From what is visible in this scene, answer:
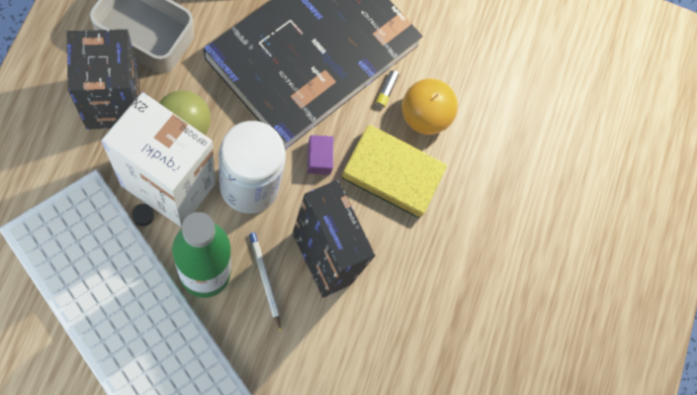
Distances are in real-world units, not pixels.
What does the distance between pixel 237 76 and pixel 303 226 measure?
227 mm

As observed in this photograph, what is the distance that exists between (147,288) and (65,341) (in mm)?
109

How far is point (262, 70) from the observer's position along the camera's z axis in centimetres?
104.6

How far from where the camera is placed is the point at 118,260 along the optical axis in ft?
3.182

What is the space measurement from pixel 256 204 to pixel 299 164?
96mm

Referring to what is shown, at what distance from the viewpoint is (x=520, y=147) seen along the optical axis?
109.7cm

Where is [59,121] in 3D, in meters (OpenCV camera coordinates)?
(-0.354, -0.093, 1.023)

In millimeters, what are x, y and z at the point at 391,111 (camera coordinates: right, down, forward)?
(55, -112, 1086)

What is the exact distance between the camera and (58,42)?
1.050 metres

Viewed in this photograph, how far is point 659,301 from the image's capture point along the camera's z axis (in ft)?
3.497

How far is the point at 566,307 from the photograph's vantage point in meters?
1.047

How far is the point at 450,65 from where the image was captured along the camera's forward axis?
3.659ft

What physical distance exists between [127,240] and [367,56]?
37.6cm

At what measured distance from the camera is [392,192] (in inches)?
40.56

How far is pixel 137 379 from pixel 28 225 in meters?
0.221

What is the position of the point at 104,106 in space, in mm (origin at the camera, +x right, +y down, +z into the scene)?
(-281, -104, 959)

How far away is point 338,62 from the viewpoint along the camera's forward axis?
106.3 centimetres
